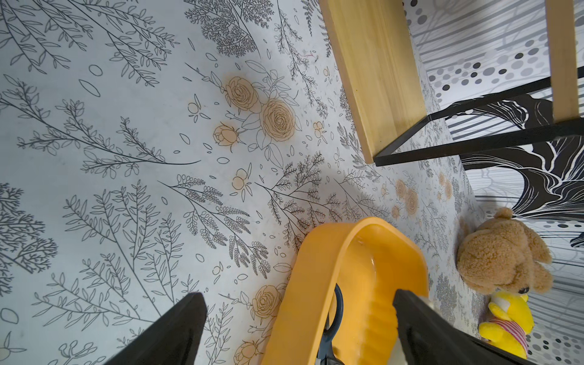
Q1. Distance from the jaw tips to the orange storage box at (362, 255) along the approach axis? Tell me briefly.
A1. About 13.5 centimeters.

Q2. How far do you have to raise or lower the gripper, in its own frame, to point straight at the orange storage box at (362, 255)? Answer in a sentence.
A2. It's 10.8 centimeters down.

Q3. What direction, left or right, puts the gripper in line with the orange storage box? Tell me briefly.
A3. From what I can see, right.

